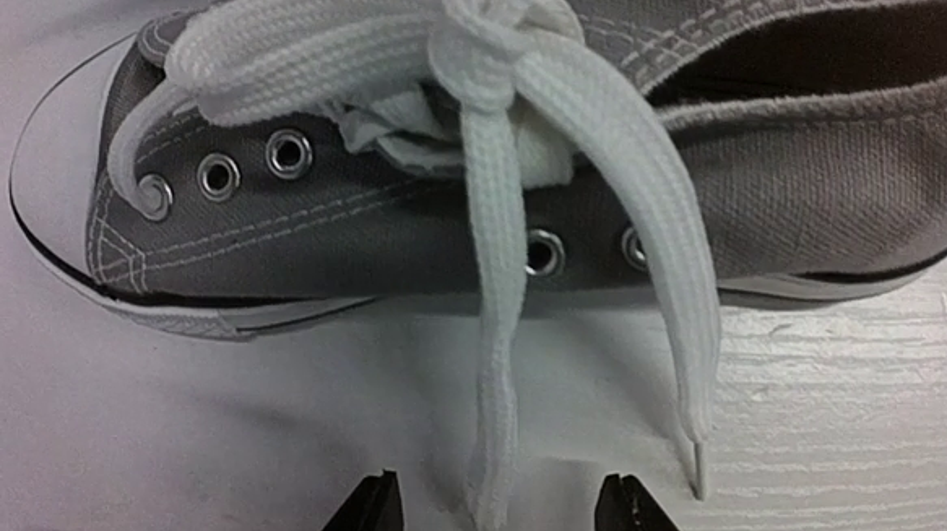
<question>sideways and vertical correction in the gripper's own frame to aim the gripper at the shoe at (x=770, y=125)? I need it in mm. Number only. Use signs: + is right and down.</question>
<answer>(+39, -67)</answer>
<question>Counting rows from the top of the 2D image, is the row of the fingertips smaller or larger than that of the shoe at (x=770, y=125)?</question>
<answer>larger</answer>
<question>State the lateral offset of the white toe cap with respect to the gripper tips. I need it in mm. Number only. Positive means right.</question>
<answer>-113</answer>
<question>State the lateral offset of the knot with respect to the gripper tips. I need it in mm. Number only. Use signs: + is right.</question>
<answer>-4</answer>
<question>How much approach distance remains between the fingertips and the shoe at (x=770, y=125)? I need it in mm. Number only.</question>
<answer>11</answer>
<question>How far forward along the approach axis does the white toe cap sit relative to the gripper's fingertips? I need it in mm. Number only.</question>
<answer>39</answer>
